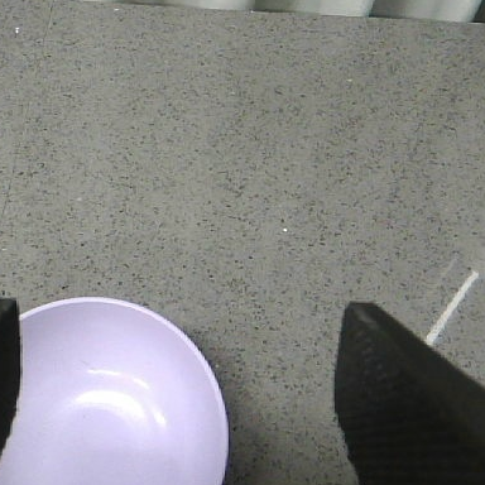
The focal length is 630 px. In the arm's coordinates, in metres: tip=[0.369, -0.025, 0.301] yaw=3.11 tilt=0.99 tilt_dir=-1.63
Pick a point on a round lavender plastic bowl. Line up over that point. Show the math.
Round lavender plastic bowl: at (110, 418)
Spot straight below the gripper: below the picture
Offset right in the picture ≈ -0.022 m
Offset up in the picture ≈ 0.049 m
Picture right, in the arm's axes = (cos(yaw), sin(yaw)) = (cos(3.11), sin(3.11)) = (-1.000, 0.032)
Picture up, in the arm's axes = (-sin(yaw), cos(yaw)) = (-0.032, -1.000)
Move = offset right × picture right + offset up × picture up = -0.022 × (-1.000, 0.032) + 0.049 × (-0.032, -1.000) = (0.020, -0.050) m
New position = tip + move = (0.369, -0.025) + (0.020, -0.050) = (0.389, -0.075) m
Distance to move = √(0.020² + (-0.050)²) = 0.054 m
Lined up before the move (within 0.02 m)? 0.054 ≥ 0.02, so no
